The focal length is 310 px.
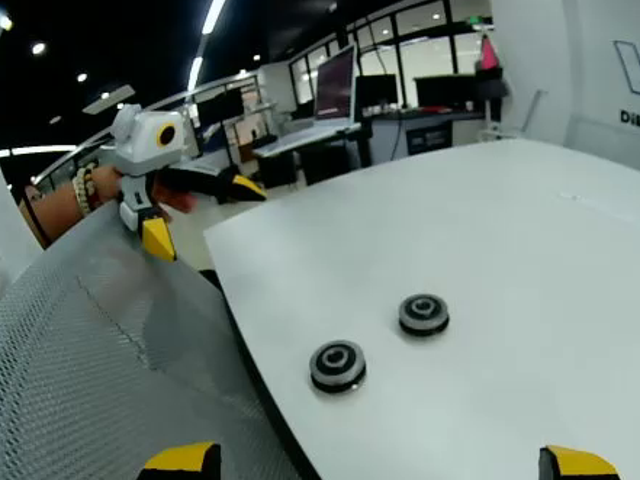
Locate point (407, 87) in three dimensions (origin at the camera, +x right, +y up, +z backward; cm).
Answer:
(103.2, 208.2, -363.1)

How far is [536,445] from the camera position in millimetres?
128

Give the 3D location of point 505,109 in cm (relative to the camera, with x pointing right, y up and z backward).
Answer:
(136.5, 111.1, -194.5)

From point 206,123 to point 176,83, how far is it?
2.274 m

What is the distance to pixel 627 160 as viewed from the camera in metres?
0.712

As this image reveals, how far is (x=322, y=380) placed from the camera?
0.703 ft

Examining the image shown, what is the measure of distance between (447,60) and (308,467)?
3.824m

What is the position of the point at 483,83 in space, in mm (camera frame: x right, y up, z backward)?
(1195, 1325, -1970)

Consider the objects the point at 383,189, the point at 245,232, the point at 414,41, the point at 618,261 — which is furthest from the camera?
the point at 414,41

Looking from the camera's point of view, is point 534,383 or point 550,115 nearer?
point 534,383

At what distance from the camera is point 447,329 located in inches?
9.62

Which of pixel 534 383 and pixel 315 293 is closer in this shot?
pixel 534 383

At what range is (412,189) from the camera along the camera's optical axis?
58.7cm

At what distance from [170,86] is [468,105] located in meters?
4.829

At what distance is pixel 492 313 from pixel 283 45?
18.367 ft

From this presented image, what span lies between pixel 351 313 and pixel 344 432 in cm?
12.7

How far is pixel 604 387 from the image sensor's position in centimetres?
14.1

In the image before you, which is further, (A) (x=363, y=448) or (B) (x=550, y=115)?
(B) (x=550, y=115)

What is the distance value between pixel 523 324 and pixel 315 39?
5553mm

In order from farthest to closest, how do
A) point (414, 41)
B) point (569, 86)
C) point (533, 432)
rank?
point (414, 41), point (569, 86), point (533, 432)

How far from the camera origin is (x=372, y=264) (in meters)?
0.362

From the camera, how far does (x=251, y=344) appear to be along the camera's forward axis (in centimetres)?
28.0

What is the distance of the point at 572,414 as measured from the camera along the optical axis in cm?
13.6
